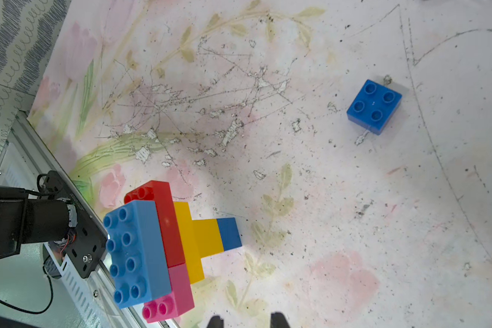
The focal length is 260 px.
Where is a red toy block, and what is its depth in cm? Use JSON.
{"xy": [153, 190], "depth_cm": 20.6}
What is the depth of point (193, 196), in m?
0.32
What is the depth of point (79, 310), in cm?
40.4
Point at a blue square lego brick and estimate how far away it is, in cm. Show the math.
Location: (138, 269)
Opposite edges: (111, 257), (163, 247)
Span in the image = √((163 − 111)² + (257 − 247)²) = 53 px
True span ≈ 3.6 cm
Distance from the camera = focal length × true span ÷ span in the image = 260 × 3.6 ÷ 53 = 17.7 cm
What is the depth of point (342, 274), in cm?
23.8
